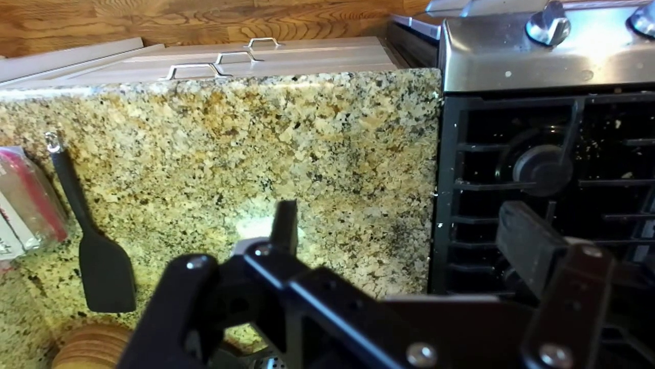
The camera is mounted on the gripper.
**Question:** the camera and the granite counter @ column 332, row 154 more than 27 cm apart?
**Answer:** yes

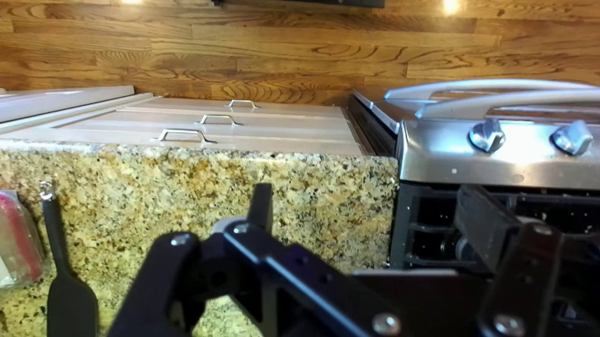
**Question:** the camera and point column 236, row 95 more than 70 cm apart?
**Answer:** yes

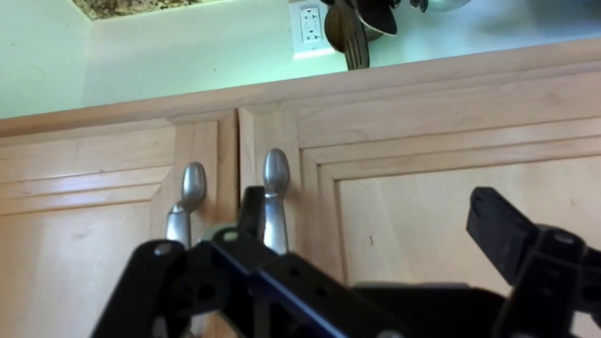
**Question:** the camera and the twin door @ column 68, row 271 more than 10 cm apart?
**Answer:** yes

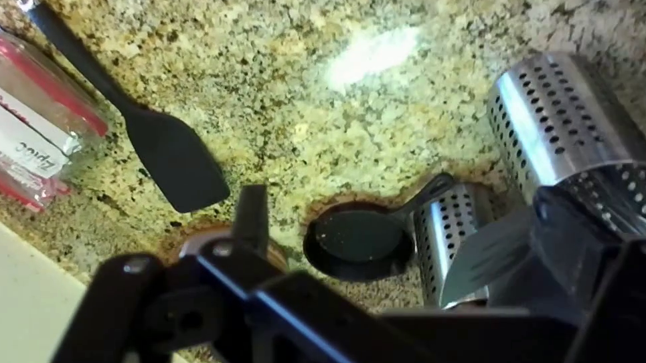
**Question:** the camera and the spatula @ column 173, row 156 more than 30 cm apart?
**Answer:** yes

